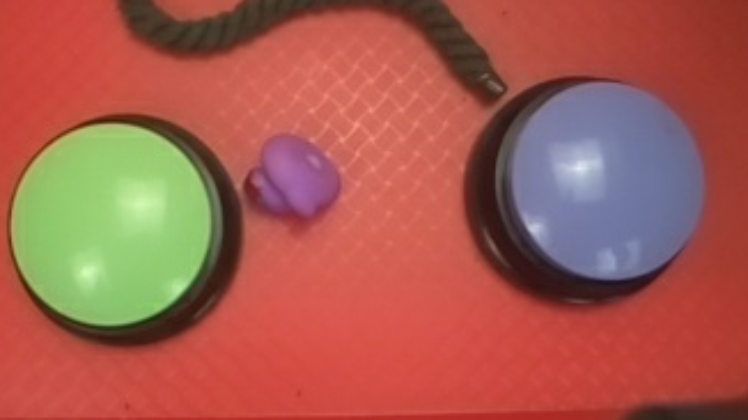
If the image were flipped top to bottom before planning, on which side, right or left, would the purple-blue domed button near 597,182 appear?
right
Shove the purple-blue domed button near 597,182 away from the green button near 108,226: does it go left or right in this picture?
right
